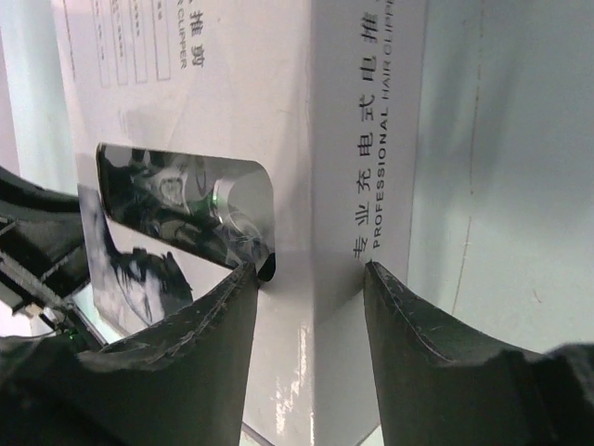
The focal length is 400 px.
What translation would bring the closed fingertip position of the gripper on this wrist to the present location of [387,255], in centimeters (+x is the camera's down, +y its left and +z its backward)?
(-0.5, -3.1, -0.6)

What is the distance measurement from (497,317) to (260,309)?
9.0cm

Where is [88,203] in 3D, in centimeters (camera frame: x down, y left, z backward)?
(-1.3, 13.1, -25.5)

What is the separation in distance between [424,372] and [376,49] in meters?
0.104

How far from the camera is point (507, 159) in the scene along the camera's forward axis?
137 mm

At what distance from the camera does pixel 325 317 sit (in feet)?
0.444

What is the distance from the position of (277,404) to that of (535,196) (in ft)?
0.399

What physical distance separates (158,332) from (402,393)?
0.053m

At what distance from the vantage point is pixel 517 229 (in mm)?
139

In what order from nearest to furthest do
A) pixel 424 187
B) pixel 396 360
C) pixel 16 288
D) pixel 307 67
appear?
pixel 396 360 < pixel 307 67 < pixel 424 187 < pixel 16 288

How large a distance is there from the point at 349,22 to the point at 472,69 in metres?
0.051

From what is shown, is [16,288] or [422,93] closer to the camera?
[422,93]

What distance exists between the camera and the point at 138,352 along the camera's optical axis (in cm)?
6.9

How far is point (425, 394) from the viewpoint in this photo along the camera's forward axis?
6.7 cm

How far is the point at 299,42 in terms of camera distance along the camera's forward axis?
115mm

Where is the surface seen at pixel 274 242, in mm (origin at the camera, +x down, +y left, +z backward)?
(7, 8, -138)

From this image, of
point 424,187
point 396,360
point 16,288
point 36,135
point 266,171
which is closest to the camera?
point 396,360

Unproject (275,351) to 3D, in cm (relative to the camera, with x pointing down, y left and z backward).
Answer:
(4.8, 0.8, -14.9)

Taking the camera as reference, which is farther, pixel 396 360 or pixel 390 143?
pixel 390 143

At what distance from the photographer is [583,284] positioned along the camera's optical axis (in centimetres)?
12.7

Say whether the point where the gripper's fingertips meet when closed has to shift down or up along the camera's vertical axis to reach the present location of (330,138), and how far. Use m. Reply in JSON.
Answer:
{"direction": "up", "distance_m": 0.044}

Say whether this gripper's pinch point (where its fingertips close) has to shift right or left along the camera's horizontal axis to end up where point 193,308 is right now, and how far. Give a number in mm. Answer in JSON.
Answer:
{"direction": "left", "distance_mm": 30}

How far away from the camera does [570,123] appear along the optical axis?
0.400 feet

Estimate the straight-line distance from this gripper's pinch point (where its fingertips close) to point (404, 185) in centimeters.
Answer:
4.9

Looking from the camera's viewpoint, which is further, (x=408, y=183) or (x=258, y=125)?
(x=408, y=183)

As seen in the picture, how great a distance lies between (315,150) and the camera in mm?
120

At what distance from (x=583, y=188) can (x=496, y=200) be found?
2.7 centimetres
